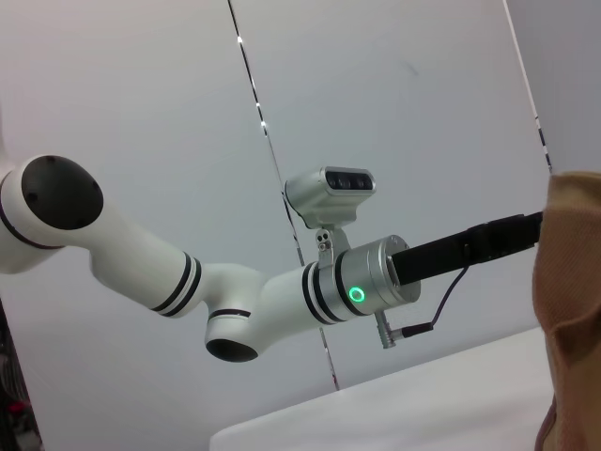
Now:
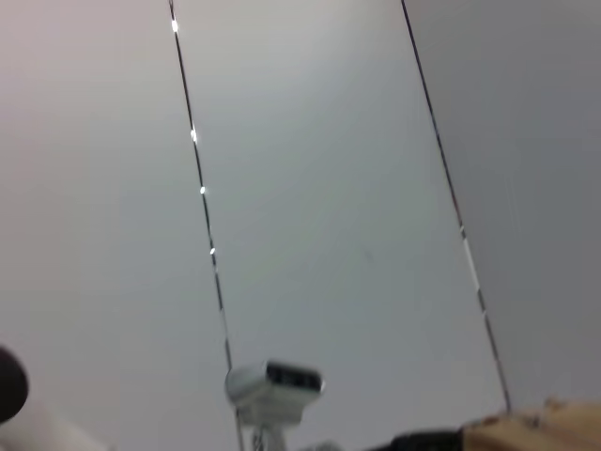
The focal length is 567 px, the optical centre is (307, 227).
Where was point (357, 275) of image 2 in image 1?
[403, 91]
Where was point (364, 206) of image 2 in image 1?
[407, 14]
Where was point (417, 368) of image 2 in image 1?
[468, 180]
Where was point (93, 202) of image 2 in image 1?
[125, 36]
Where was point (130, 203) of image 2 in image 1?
[162, 34]
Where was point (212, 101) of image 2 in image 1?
out of view
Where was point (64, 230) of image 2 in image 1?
[102, 69]
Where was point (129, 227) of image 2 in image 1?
[165, 61]
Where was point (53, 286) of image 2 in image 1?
[102, 126]
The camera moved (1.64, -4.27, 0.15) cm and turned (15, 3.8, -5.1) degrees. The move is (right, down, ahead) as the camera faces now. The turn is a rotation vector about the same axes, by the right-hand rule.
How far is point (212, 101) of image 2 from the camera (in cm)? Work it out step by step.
In image 1: out of view, so can't triangulate
Depth by eye ~ 99.0 cm
